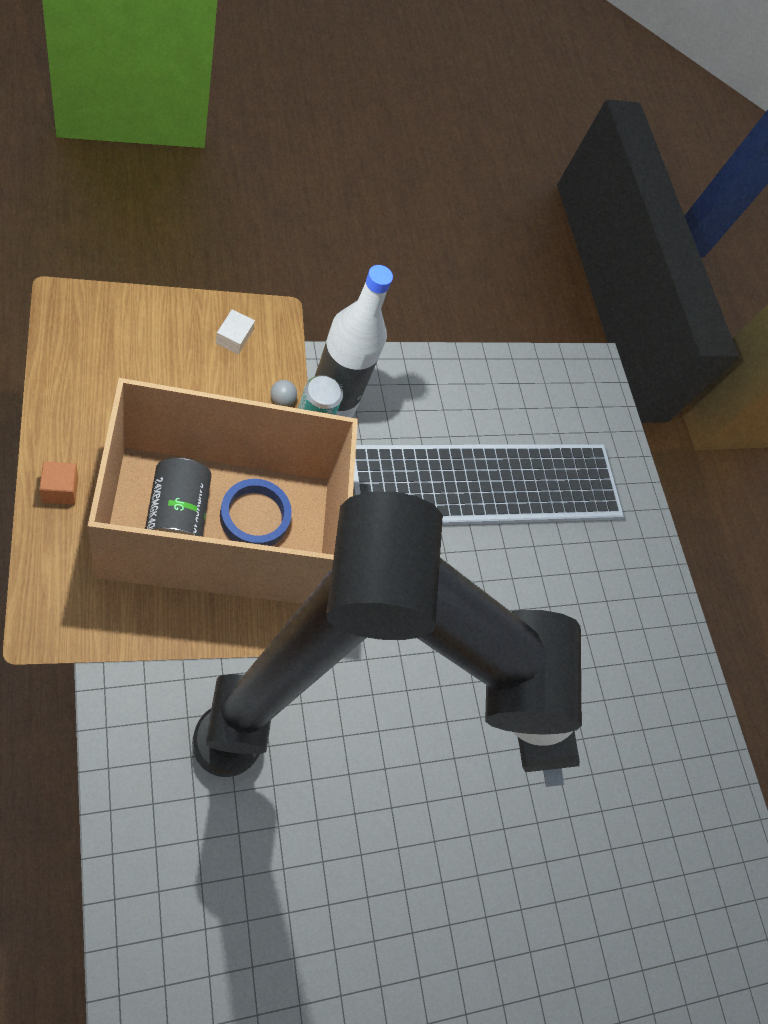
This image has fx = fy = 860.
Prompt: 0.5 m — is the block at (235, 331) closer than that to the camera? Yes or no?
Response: no

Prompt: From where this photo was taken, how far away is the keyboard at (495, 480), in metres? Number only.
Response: 1.31

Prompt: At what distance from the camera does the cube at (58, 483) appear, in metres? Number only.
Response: 1.11

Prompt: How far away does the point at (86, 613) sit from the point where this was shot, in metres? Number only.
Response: 1.09

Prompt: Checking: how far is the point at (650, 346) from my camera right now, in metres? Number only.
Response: 2.32

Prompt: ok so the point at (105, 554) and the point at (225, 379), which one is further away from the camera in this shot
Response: point at (225, 379)

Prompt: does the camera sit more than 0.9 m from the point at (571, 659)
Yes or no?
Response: no

